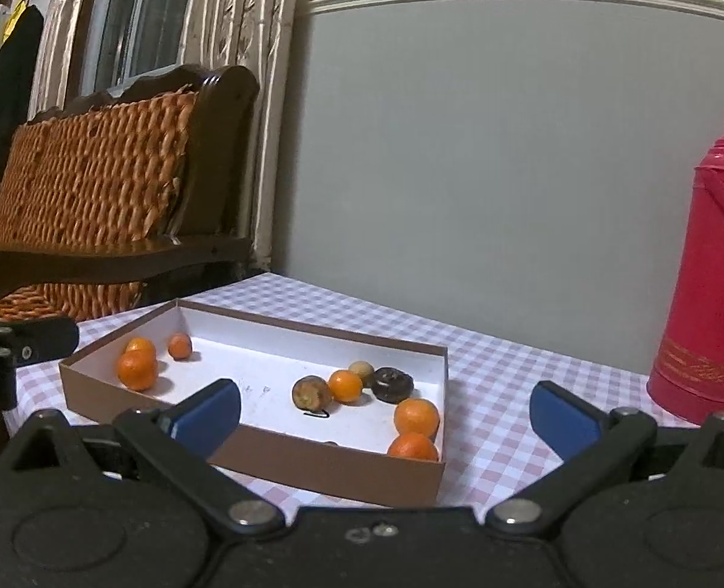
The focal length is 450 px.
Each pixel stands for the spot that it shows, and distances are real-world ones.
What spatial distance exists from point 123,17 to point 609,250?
213.0cm

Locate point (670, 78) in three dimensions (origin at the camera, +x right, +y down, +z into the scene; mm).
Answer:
(429, -301, 467)

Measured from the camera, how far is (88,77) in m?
1.597

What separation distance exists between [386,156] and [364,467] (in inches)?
22.80

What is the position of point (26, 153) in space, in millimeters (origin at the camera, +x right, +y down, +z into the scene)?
(-1315, -521, 1317)

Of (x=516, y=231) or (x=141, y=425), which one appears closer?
(x=141, y=425)

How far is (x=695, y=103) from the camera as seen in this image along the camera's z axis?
45.3 cm

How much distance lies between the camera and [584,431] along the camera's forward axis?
0.099 meters

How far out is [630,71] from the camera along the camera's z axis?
49.8 centimetres

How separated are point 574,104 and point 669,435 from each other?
61.7 centimetres

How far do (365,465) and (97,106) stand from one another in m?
1.283

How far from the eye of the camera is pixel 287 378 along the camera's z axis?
46.1cm

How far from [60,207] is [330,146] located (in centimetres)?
80.4

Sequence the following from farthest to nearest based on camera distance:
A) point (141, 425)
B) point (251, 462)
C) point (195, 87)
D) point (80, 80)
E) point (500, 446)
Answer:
point (80, 80) → point (195, 87) → point (500, 446) → point (251, 462) → point (141, 425)

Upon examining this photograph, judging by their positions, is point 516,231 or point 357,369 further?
point 516,231

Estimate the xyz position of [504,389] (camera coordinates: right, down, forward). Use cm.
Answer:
(16.1, 11.0, 48.7)

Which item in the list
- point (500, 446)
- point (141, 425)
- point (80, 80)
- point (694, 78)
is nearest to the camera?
point (141, 425)

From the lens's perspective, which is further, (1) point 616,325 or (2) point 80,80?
(2) point 80,80

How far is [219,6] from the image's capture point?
0.791 meters

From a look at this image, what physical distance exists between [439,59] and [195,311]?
53.8cm

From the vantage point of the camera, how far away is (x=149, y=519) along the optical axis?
52 millimetres

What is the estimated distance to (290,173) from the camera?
86.5 cm

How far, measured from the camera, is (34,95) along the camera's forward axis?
151.9 cm
